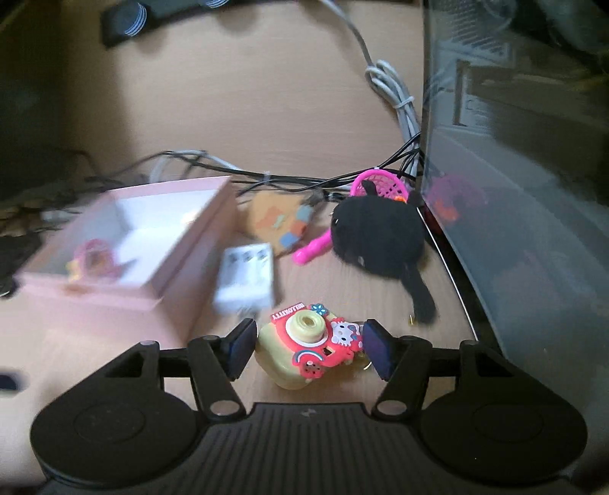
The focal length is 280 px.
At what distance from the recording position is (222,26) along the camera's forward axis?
0.955 feet

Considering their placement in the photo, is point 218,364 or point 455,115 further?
point 455,115

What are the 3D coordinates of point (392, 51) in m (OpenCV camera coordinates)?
(0.113, -0.269, 0.292)

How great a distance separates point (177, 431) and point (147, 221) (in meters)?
0.367

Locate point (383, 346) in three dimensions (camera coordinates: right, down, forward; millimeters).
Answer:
(29, 34, 100)

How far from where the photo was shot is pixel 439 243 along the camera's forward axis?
253 millimetres

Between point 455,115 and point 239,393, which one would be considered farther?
point 455,115

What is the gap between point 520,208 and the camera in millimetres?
128

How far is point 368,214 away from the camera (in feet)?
0.780

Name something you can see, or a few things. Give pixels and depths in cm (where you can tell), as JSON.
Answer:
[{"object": "computer case", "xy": [513, 171], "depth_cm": 13.3}, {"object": "orange card", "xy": [281, 220], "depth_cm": 30.1}, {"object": "black plush", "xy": [377, 238], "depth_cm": 23.2}, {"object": "pink racket", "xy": [377, 186]}, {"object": "white charger", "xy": [246, 282], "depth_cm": 23.4}]

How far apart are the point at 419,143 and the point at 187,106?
0.335 m

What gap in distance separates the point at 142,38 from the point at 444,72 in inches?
17.32

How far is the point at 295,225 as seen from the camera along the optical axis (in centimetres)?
29.2

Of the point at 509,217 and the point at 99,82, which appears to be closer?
the point at 509,217

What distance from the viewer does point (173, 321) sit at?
0.185 metres

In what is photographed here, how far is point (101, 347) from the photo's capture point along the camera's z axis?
0.190m

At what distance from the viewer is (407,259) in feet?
0.752

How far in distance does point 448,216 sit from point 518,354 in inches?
5.84
